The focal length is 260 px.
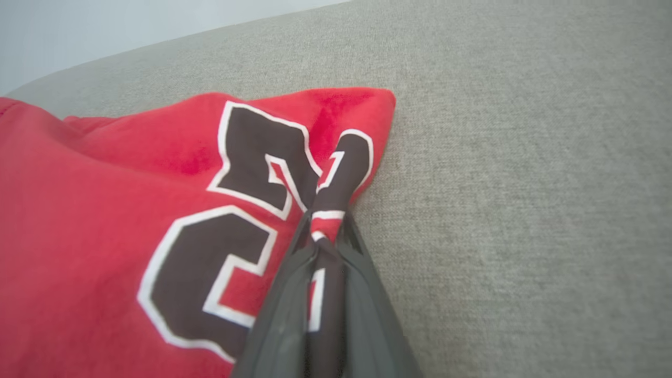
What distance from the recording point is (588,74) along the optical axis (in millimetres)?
116

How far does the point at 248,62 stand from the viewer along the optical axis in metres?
0.190

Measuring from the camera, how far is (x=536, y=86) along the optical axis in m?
0.118

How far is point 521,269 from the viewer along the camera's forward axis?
8.0 centimetres

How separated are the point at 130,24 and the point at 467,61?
0.624 metres

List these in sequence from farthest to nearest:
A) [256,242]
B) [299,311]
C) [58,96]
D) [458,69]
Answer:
[58,96] → [458,69] → [256,242] → [299,311]

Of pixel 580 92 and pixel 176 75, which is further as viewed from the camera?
pixel 176 75

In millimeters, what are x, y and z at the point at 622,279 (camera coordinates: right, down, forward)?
(85, 21, 73)

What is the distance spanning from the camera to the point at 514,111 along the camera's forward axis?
0.112 metres

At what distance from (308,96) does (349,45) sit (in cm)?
8.0

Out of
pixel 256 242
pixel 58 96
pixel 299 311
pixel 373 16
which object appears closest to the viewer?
pixel 299 311

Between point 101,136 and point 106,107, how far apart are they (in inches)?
4.85

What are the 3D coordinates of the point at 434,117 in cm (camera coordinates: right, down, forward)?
(4.4, -4.2, 11.8)

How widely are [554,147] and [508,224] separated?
0.041 metres

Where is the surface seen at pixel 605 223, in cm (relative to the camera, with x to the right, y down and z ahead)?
(8.8, 0.5, 8.2)

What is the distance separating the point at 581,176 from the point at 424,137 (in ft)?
0.192

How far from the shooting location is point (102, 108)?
19.9cm

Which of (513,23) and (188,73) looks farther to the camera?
(188,73)

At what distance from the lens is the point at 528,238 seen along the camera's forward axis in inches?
3.32

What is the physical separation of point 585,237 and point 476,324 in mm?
47

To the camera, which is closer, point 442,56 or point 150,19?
point 442,56

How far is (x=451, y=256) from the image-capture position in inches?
3.40

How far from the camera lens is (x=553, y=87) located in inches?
4.57
